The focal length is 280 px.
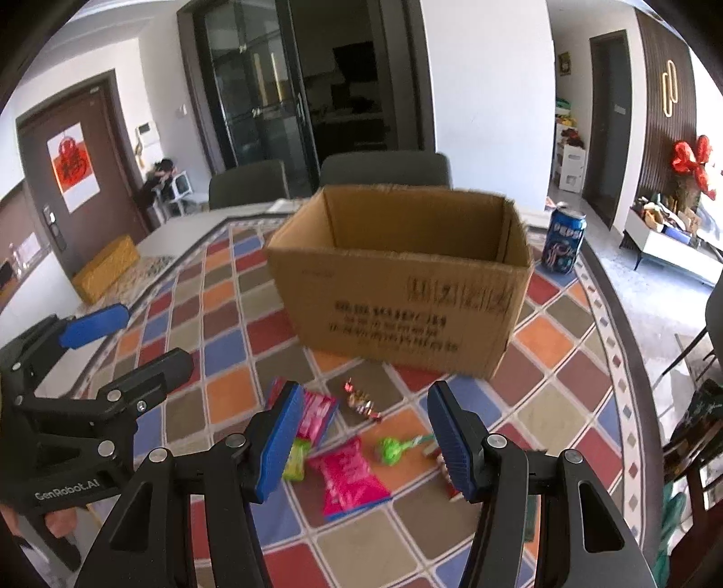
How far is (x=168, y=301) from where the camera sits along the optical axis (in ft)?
1.56

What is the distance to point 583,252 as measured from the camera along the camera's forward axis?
16.56 inches

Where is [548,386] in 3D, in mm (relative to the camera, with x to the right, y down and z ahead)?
(205, 83, 255)

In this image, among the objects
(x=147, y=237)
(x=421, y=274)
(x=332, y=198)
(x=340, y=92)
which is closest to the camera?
(x=421, y=274)

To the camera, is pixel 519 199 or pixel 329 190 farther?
pixel 519 199

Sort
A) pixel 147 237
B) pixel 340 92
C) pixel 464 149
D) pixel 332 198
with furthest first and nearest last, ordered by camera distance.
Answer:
pixel 340 92, pixel 464 149, pixel 147 237, pixel 332 198

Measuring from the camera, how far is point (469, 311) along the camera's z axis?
21.2 cm

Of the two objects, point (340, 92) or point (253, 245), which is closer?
point (253, 245)

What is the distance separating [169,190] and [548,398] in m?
2.40

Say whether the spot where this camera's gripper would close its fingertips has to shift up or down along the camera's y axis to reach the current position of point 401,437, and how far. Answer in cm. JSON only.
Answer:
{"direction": "down", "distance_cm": 8.4}

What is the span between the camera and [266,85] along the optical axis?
47.41 inches

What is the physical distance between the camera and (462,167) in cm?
119.1

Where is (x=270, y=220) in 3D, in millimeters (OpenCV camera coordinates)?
(-249, -240, 678)

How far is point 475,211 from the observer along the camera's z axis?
28.8 centimetres

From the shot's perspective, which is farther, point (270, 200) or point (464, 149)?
point (464, 149)

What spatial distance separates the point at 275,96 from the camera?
125.4 cm

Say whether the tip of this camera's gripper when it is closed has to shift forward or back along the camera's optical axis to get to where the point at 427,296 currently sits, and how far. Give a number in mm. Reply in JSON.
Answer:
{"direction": "forward", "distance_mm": 86}

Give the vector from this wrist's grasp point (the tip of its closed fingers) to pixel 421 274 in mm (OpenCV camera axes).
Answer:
(40, -64, 72)

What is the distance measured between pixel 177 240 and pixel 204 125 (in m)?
1.35

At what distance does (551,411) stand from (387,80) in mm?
1658

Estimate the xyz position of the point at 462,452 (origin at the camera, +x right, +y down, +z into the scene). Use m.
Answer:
(0.030, 0.043, 0.074)

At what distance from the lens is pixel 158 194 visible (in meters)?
1.60

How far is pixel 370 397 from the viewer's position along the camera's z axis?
0.930 ft

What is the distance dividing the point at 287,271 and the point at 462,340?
6.72 inches

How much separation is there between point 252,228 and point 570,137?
3.60 meters

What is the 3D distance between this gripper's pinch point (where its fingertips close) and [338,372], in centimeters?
19.0

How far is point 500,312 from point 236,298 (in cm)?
40.7
